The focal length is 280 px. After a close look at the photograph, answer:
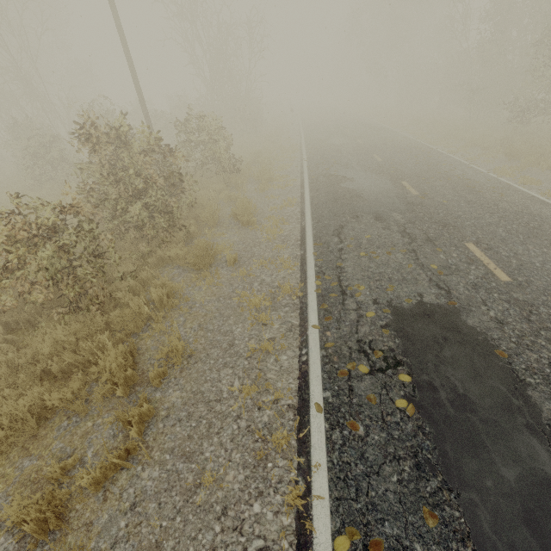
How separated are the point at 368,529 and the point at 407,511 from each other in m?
0.41

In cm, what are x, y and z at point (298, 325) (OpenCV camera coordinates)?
(41, 89, 493)

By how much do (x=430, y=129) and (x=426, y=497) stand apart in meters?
24.9

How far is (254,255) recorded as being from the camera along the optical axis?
7.22 m

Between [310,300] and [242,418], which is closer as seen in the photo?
[242,418]

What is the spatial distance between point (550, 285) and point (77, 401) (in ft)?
26.0

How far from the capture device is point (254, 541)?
264 cm

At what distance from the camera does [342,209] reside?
28.8 ft

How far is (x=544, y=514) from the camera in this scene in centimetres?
247

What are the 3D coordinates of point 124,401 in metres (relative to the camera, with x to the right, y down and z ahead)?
(-2.19, 1.82, 3.99)

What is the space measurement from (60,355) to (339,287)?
506cm

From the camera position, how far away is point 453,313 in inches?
181

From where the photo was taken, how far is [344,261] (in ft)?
20.6

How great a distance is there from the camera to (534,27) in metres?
16.4

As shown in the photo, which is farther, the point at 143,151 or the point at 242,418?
the point at 143,151

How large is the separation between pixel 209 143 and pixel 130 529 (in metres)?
12.4

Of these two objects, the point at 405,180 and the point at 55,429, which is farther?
the point at 405,180

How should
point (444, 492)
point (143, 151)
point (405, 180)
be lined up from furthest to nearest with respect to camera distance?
point (405, 180)
point (143, 151)
point (444, 492)

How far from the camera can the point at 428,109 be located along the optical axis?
3025 centimetres

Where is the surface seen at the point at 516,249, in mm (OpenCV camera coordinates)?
(5295, -578, 6062)

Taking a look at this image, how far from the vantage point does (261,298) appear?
221 inches

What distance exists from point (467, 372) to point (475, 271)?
2.67m

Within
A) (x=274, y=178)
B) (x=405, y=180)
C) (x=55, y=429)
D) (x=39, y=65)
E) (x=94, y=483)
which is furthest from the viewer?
(x=39, y=65)
